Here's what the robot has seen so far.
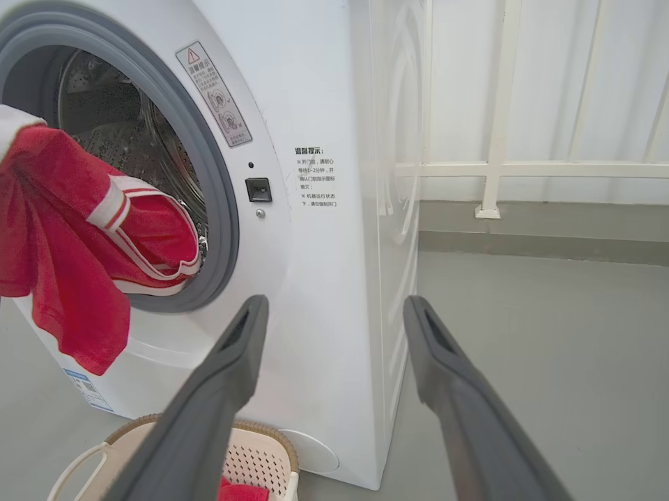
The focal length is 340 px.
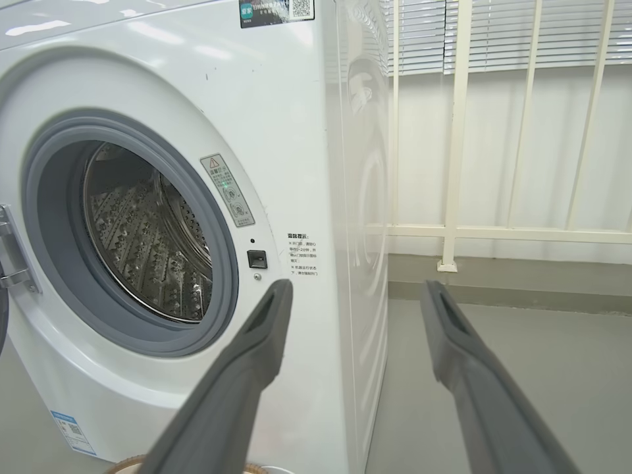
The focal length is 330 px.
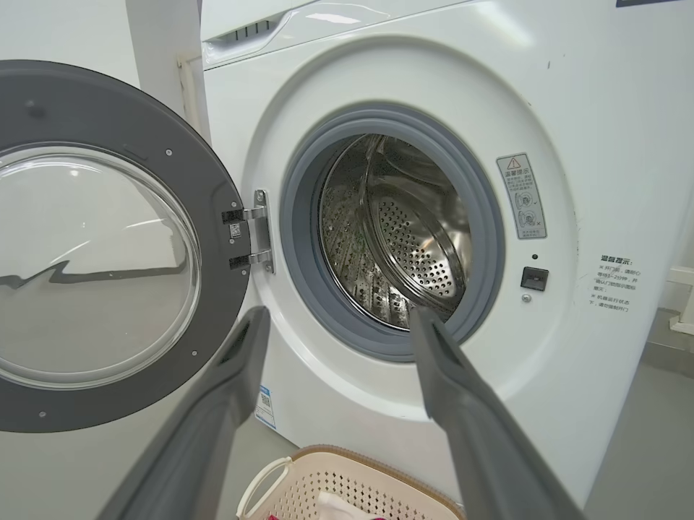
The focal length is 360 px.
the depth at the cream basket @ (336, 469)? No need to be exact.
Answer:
55 cm.
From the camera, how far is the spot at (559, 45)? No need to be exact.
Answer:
28 cm.
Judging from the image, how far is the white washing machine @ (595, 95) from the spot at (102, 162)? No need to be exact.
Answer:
49 cm.
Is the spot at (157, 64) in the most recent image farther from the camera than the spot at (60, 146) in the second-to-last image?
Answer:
Yes.
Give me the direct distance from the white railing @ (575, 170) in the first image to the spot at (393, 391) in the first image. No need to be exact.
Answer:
87 cm.
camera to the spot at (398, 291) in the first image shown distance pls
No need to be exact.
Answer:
45 cm.
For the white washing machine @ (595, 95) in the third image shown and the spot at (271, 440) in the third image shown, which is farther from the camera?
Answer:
The spot at (271, 440) in the third image shown.
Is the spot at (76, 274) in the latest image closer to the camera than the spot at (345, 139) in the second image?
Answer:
No.
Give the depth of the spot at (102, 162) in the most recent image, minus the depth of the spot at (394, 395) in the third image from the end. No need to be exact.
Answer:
-12 cm.
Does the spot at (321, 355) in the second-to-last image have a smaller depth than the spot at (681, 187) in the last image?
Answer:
No.
